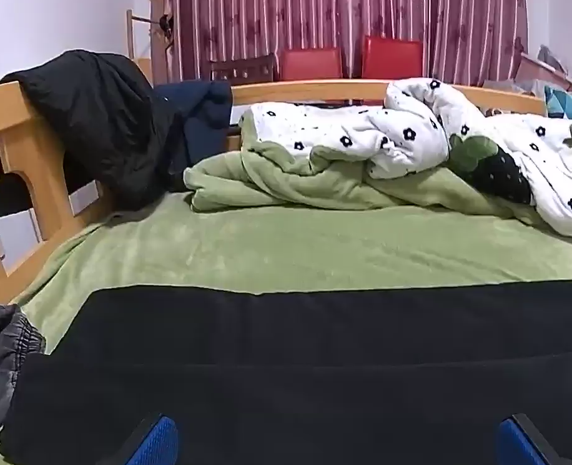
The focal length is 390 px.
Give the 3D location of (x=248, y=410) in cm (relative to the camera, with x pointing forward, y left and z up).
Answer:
(32.2, 3.8, -15.9)

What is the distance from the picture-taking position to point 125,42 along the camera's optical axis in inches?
73.54

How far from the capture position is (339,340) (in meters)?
0.424

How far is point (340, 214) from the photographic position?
780 millimetres

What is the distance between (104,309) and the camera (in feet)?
1.658

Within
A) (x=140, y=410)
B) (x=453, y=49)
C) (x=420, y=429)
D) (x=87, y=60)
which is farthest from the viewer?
(x=453, y=49)

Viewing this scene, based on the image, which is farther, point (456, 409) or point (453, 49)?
point (453, 49)

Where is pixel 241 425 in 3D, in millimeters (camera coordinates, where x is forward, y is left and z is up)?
(309, 43, -167)

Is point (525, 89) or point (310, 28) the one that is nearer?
point (525, 89)

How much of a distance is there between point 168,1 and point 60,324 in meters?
2.367

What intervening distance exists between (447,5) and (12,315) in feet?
8.485

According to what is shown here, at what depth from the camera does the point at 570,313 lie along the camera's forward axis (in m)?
0.412

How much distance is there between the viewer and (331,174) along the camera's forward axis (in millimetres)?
793

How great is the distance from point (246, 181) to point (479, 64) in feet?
6.878

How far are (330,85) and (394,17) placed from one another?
1482mm

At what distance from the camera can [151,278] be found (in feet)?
1.997

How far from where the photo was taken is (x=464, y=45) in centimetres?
209.3

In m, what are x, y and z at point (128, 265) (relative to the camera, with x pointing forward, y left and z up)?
(0.656, 0.286, -0.050)

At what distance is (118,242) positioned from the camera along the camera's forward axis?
0.759 meters

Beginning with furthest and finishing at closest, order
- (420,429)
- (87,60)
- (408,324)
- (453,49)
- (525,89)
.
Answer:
1. (453,49)
2. (525,89)
3. (87,60)
4. (408,324)
5. (420,429)

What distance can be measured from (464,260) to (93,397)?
0.561 metres

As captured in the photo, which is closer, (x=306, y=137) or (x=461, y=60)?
(x=306, y=137)

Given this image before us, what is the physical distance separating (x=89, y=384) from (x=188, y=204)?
23.99 inches
